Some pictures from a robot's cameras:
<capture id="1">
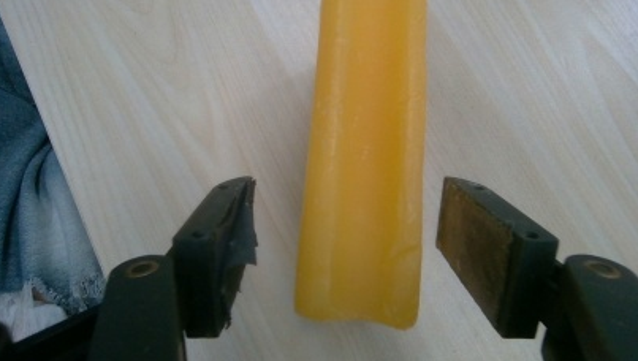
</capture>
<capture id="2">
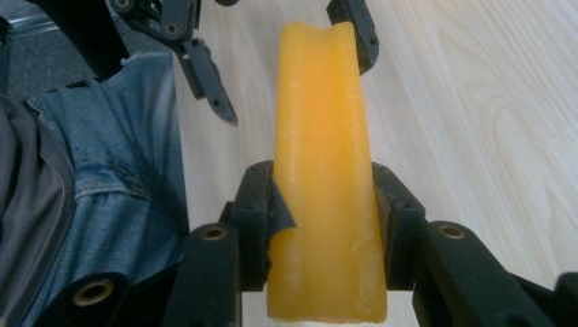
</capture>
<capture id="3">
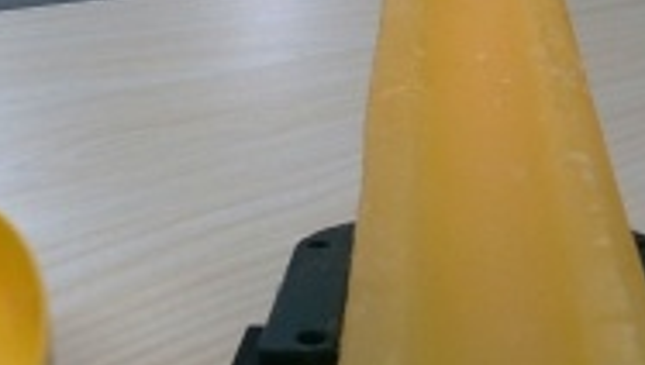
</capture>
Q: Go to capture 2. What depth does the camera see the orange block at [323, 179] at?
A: approximately 0.080 metres
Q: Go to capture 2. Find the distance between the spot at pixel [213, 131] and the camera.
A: approximately 0.242 metres
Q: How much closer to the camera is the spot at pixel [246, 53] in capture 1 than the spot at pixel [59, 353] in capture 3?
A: 0.086 metres
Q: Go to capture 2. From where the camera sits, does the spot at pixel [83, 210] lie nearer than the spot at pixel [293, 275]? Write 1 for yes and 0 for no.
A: 0
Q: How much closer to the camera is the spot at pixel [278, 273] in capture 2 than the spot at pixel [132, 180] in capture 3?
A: 0.259 metres
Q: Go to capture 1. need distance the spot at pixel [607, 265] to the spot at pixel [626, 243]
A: approximately 0.125 metres
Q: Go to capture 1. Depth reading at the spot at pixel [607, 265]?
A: approximately 0.068 metres
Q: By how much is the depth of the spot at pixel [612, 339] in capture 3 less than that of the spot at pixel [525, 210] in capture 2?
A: 0.148 metres
